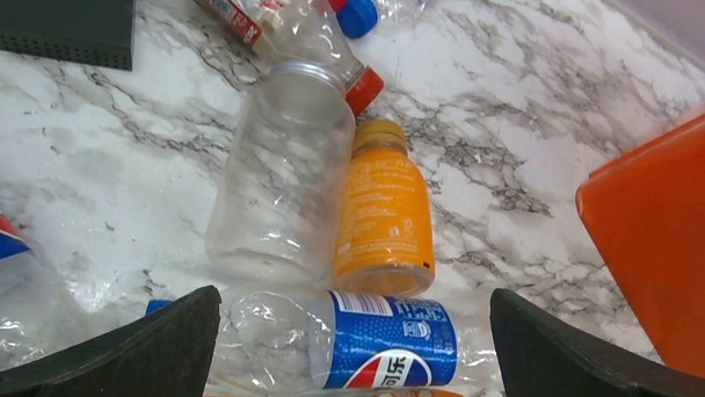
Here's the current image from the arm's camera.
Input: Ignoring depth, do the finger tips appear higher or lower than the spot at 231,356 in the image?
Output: The finger tips are higher in the image.
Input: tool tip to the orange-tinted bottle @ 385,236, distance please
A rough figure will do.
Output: 12 centimeters from the fingertips.
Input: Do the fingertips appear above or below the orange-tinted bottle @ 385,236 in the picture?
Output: In the picture, the fingertips are below the orange-tinted bottle @ 385,236.
